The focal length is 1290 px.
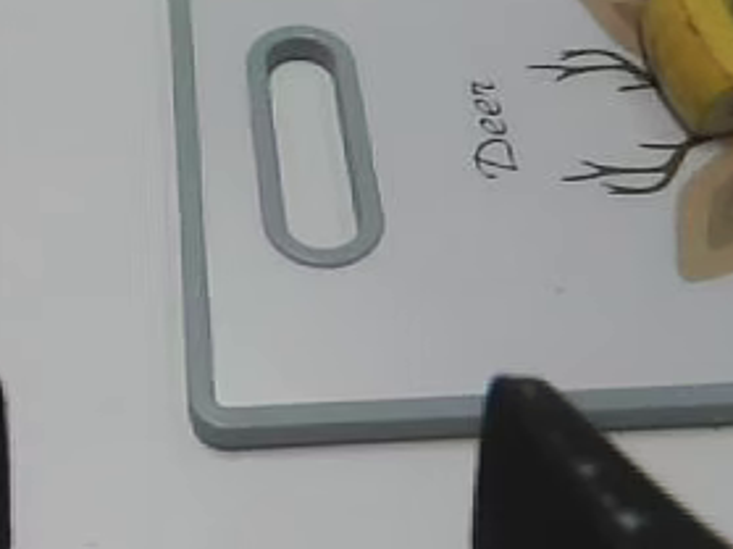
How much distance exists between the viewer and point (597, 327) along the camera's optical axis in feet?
1.380

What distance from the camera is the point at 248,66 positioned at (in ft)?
1.558

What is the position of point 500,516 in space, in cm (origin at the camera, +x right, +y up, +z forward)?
(1.1, -2.0, 11.5)

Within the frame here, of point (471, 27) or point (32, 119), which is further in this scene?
point (471, 27)

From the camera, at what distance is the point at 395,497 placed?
38.6cm

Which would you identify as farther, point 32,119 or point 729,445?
point 32,119

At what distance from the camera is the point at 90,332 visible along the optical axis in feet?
1.339

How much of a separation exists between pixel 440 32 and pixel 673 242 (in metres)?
0.120

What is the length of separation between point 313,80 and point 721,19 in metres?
0.144

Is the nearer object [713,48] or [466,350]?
[466,350]

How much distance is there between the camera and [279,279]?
42.1 centimetres

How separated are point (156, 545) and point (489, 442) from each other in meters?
0.270

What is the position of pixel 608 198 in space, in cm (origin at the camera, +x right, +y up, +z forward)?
(8.1, 2.7, 45.1)

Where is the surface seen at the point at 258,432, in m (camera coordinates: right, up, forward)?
(-0.032, -0.046, 0.387)

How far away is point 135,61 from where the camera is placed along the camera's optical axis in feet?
1.571

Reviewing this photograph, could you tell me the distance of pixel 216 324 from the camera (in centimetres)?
40.9

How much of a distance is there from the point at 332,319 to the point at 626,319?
0.092 metres

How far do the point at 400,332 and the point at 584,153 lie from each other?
102 mm

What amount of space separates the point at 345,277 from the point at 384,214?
0.099ft

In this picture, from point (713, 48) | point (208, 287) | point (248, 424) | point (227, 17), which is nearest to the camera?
point (248, 424)

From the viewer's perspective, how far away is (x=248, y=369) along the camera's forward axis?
0.400 meters

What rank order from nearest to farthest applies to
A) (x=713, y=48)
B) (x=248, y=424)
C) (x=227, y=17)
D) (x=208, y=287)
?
(x=248, y=424), (x=208, y=287), (x=713, y=48), (x=227, y=17)

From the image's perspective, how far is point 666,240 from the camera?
1.453 ft
